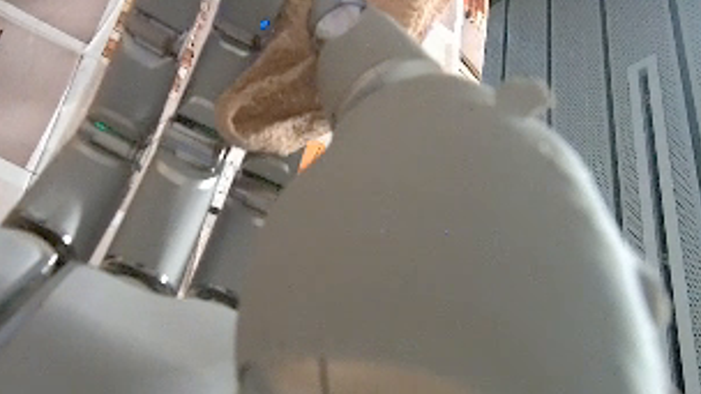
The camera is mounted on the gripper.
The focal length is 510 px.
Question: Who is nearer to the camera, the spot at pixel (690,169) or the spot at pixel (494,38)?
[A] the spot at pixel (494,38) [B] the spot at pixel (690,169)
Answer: B

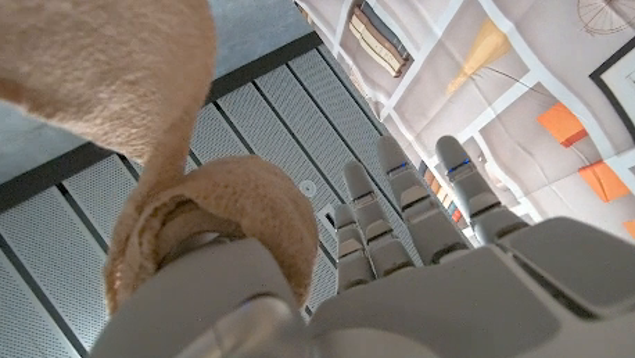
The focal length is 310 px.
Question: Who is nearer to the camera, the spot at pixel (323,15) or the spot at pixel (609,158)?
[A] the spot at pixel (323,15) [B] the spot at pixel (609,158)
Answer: B

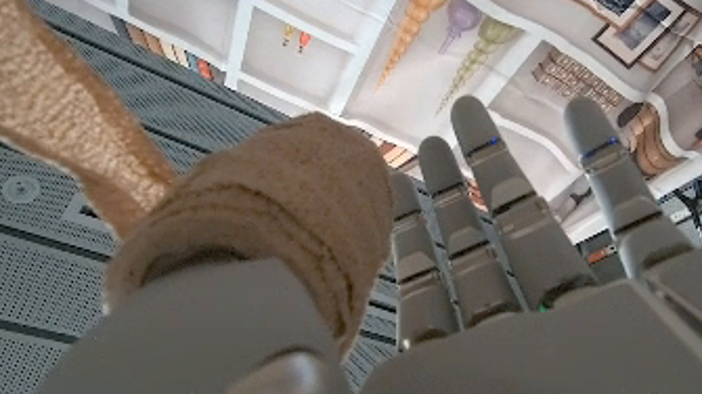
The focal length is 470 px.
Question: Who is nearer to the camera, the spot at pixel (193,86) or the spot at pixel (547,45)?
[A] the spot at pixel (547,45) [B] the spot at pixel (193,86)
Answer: A

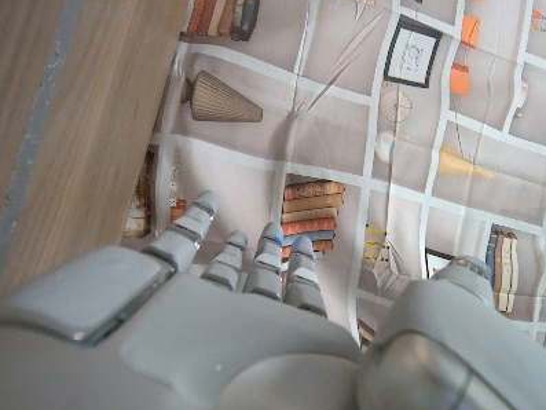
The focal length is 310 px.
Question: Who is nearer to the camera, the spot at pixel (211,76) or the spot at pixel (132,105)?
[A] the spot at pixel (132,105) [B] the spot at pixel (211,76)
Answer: A

